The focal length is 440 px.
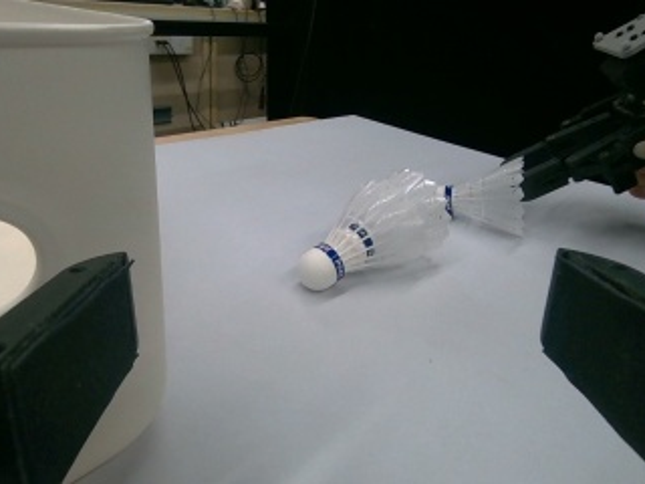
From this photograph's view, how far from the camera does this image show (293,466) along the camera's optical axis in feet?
0.550

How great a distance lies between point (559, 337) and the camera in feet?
0.303

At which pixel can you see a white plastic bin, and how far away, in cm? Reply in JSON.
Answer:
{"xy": [7, 122], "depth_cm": 8.5}

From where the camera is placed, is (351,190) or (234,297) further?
(351,190)

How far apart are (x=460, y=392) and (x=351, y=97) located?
1.234 meters

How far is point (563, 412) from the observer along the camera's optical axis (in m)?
0.207

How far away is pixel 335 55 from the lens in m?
1.345

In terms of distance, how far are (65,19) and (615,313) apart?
0.197m

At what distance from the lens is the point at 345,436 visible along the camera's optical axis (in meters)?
0.183

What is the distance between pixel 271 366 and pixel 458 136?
3.291 feet

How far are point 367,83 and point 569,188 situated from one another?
35.28 inches

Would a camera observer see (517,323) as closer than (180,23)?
Yes

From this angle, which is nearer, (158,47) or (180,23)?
(180,23)

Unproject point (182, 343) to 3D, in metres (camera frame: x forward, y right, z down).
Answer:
(0.219, -0.072, 0.052)

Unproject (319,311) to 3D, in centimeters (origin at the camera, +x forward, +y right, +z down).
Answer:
(25.6, -0.2, 4.1)

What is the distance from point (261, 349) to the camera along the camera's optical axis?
0.222 metres

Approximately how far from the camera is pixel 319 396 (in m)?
0.200

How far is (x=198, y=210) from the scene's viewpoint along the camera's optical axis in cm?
35.6
